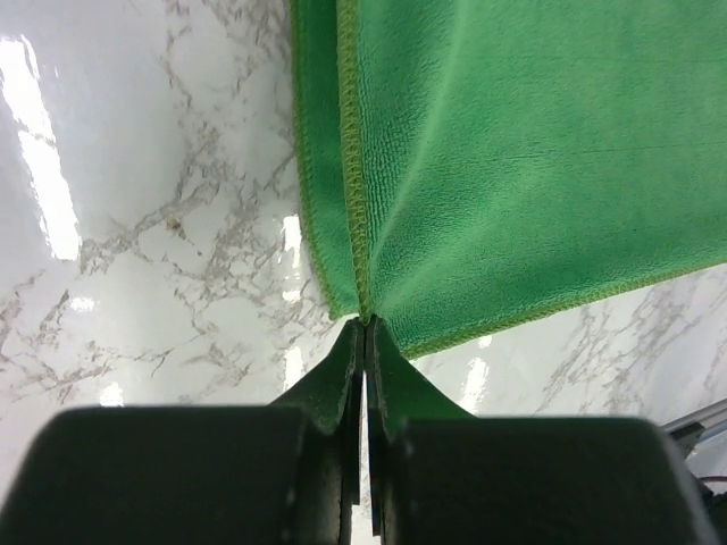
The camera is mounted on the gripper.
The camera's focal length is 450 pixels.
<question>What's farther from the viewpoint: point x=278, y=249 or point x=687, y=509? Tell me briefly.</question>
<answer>Point x=278, y=249 is more distant.</answer>
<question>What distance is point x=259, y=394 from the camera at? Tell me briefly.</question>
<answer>Maybe 22.7 cm.</answer>
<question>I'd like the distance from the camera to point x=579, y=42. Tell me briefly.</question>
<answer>The camera is 18.5 cm from point x=579, y=42.</answer>
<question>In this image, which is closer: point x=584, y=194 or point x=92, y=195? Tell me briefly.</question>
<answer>Point x=92, y=195 is nearer the lens.</answer>
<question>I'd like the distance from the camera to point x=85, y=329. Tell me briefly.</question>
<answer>The depth is 17.3 cm.</answer>
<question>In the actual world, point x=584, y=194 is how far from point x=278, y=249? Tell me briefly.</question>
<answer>It's about 14.5 cm.</answer>
